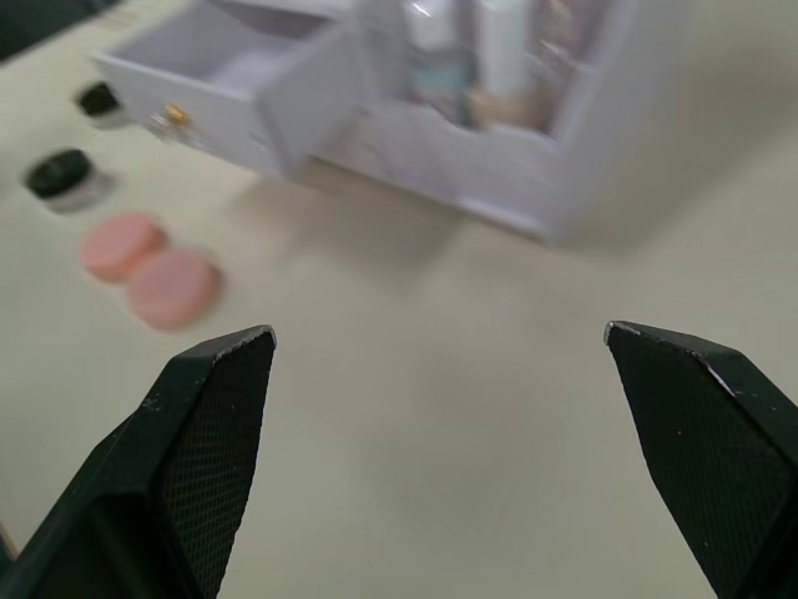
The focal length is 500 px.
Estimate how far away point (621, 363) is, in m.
0.097
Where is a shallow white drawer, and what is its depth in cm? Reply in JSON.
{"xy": [251, 112], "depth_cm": 22.4}
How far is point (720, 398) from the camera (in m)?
0.067
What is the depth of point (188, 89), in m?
0.240
